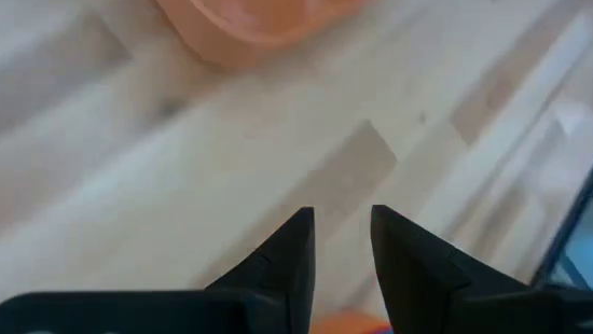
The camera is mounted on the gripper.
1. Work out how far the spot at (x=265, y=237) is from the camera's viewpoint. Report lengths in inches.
Estimated at 9.7 inches.
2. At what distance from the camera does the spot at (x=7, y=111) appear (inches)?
Maybe 7.7 inches.
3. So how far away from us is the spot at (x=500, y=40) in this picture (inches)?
14.9 inches from the camera.
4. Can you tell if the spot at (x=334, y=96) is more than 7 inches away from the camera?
yes
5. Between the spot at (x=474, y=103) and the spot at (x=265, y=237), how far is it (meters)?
0.254 meters
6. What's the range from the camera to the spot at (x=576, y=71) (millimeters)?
It's roughly 432 millimeters from the lens.
